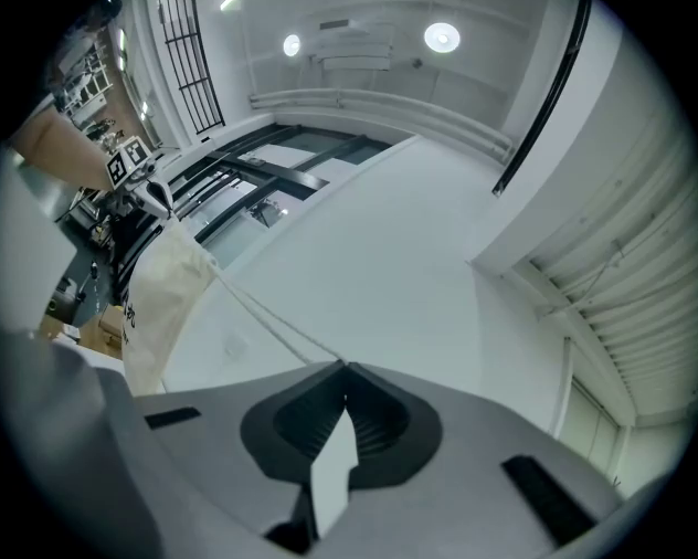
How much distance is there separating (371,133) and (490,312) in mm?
3465

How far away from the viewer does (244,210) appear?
163.4 cm

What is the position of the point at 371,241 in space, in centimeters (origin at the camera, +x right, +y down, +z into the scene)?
(13.6, -23.0, 98.9)

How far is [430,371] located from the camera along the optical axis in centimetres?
67.0

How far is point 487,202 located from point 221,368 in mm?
2479

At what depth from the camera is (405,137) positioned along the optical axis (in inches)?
89.88

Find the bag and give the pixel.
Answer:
[154,302]

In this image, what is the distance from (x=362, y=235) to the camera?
100.6 cm

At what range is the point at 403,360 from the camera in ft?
2.270

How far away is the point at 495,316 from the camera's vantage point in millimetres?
803

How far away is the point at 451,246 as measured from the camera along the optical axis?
3.323 ft

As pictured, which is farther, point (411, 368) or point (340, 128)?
point (340, 128)

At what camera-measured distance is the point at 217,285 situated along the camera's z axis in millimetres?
801

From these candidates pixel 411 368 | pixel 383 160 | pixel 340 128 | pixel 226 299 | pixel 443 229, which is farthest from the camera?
pixel 340 128

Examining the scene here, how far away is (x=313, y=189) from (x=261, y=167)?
42.62 inches

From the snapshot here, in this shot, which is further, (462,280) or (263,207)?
(263,207)

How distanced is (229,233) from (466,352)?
7.133ft

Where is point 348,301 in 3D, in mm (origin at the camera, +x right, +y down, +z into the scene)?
(-3, 105, 809)
